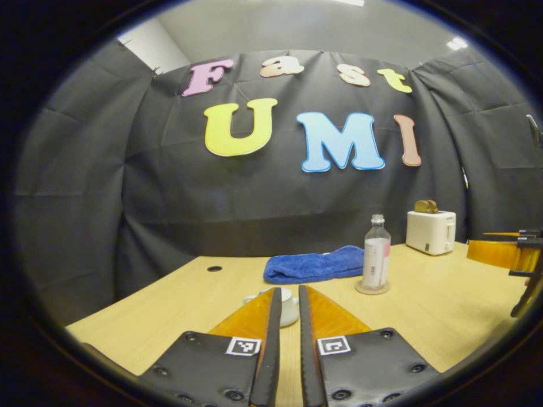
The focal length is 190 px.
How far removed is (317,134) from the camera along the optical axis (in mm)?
737

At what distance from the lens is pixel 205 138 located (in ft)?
2.463

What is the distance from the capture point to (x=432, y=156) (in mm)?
706

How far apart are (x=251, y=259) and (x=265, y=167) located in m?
0.440

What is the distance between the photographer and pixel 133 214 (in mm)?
740

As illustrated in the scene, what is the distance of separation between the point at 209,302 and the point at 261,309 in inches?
14.87

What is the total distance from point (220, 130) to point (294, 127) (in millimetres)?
334

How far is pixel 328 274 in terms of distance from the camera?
0.484 meters

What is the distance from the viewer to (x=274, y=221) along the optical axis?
0.741 meters

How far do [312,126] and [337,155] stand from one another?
190mm

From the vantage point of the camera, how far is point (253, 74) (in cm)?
76.9

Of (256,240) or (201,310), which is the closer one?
(201,310)

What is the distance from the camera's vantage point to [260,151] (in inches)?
29.41

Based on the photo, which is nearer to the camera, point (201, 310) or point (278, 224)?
point (201, 310)

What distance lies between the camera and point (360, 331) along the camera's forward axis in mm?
62

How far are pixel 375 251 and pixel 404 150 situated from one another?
2.303ft

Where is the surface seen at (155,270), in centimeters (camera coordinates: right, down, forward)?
(-60.3, 37.5, 74.5)

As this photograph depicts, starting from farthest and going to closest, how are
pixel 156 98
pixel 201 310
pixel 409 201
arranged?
1. pixel 156 98
2. pixel 409 201
3. pixel 201 310

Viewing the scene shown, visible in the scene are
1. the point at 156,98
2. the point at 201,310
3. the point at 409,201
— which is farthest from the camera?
the point at 156,98

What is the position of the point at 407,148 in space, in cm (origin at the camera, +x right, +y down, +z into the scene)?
(67.4, -32.7, 70.2)

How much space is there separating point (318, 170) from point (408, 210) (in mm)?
500

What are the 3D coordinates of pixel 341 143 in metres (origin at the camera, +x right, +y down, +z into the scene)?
(0.300, -0.305, 0.727)
